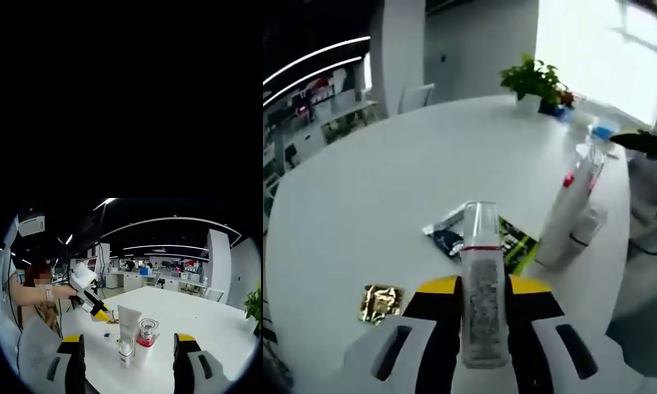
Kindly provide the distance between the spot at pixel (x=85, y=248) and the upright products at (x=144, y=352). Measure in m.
0.696 meters
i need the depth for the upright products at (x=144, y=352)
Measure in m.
0.167 meters
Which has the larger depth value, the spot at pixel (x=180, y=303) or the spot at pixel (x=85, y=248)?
The spot at pixel (x=180, y=303)
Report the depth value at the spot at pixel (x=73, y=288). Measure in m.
0.230 meters
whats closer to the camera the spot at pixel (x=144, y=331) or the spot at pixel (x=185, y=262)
The spot at pixel (x=144, y=331)
